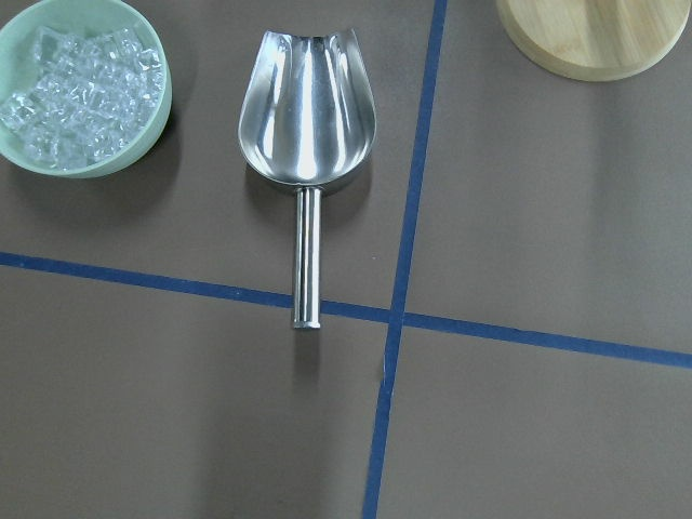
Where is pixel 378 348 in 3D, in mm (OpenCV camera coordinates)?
(23, 66, 363)

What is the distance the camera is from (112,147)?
1.123 feet

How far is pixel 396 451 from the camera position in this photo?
1.150 feet

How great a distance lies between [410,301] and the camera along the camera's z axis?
36.7 cm

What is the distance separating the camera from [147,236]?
0.382 meters

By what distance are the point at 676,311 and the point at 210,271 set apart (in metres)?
0.342

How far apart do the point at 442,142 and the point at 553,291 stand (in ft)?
0.456

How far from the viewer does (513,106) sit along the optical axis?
389mm

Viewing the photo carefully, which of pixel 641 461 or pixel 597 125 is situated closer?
pixel 641 461

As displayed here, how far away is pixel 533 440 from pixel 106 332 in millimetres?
318

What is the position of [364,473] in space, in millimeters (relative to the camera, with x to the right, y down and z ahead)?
(12, 150, 349)

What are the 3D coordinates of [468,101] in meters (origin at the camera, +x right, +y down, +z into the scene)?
(0.095, -0.123, 0.391)

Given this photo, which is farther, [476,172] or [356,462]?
[476,172]

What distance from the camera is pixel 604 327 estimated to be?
0.360 meters

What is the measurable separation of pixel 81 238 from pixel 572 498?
0.403 m

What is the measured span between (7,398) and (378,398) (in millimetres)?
273

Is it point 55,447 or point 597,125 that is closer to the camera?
point 55,447

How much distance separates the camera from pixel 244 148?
347 millimetres

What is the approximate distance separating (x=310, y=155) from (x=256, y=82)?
0.067 metres

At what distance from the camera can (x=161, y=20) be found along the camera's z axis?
41.2cm

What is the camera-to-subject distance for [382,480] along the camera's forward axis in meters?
0.348
